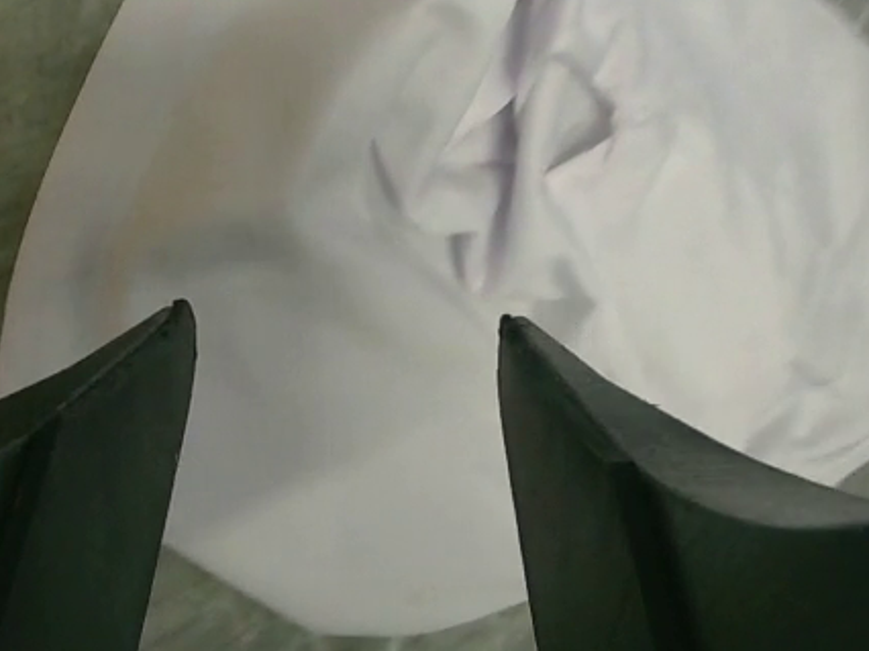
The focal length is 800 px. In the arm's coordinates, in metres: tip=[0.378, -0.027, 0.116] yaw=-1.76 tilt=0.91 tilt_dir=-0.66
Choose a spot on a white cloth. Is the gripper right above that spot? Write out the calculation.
White cloth: pixel (445, 68)
Going straight down, the gripper lands at: (183, 263)
Offset right in the image ≈ 0.093 m
Offset up in the image ≈ 0.064 m
Image right, in the arm's axes = (cos(yaw), sin(yaw)) = (cos(-1.76), sin(-1.76)) = (-0.188, -0.982)
Image up, in the arm's axes = (-sin(yaw), cos(yaw)) = (0.982, -0.188)
Move = offset right × image right + offset up × image up = 0.093 × (-0.188, -0.982) + 0.064 × (0.982, -0.188) = (0.045, -0.103) m
Target = tip + move = (0.378, -0.027) + (0.045, -0.103) = (0.423, -0.130) m
Distance to move = √(0.045² + (-0.103)²) = 0.112 m
Lined up (within 0.02 m)? 0.112 ≥ 0.02, so no
